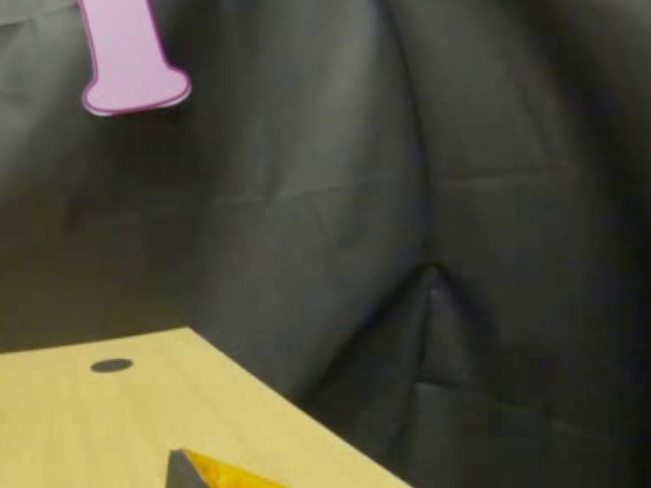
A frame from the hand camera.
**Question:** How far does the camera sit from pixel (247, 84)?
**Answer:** The camera depth at pixel (247, 84) is 79.0 centimetres.

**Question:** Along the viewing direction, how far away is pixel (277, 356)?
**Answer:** The image puts pixel (277, 356) at a depth of 84.7 centimetres.

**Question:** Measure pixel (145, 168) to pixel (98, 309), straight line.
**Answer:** Measured point to point, pixel (145, 168) and pixel (98, 309) are 25.2 centimetres apart.

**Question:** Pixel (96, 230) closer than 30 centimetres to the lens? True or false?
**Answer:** False.

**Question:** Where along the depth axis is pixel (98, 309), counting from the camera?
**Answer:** The distance between the lens and pixel (98, 309) is 75.1 centimetres.

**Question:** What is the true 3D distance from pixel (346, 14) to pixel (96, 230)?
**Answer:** The real-world distance between pixel (346, 14) and pixel (96, 230) is approximately 56.4 centimetres.

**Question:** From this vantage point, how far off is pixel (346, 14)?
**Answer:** The camera is separated from pixel (346, 14) by 82.2 centimetres.

